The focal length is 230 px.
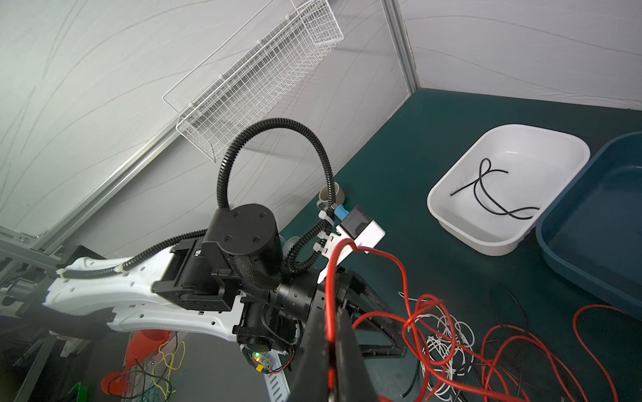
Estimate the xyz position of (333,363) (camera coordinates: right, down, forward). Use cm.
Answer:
(0.0, 4.9, 7.0)

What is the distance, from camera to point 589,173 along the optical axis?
0.349m

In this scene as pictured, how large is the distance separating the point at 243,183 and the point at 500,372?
649mm

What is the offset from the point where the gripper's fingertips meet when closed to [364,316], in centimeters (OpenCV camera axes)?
(3.4, 6.4, 13.0)

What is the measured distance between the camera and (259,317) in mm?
398

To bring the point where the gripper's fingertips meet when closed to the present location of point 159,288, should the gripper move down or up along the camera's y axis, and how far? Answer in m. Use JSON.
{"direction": "down", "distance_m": 0.047}

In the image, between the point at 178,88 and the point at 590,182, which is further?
the point at 178,88

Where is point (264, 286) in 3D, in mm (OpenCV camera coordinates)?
(-72, 94, 243)

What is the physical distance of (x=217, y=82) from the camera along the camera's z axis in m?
0.512

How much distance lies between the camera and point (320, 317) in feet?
0.290

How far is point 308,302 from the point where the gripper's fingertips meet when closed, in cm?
16.8

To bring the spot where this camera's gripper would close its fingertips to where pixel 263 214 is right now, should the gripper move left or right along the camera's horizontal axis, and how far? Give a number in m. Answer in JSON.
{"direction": "left", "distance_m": 0.069}

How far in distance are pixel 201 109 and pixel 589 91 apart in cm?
83.2

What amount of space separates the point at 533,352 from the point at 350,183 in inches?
20.01

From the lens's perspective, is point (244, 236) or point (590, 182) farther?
point (590, 182)

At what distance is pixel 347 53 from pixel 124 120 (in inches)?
22.67

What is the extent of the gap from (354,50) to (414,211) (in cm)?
47.9

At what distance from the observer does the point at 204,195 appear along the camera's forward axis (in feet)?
2.014

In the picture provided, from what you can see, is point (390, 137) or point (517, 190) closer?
point (517, 190)

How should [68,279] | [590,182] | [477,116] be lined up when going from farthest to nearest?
1. [477,116]
2. [590,182]
3. [68,279]

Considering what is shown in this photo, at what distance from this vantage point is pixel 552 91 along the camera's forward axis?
51.5 centimetres

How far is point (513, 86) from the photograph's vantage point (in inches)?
22.54

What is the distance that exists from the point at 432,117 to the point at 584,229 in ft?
1.429

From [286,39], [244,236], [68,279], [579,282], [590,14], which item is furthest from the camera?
[286,39]

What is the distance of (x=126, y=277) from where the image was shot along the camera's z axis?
27.8 centimetres

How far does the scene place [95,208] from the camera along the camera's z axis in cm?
48.9

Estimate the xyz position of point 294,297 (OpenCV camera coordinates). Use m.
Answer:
(-0.042, 0.109, 0.252)
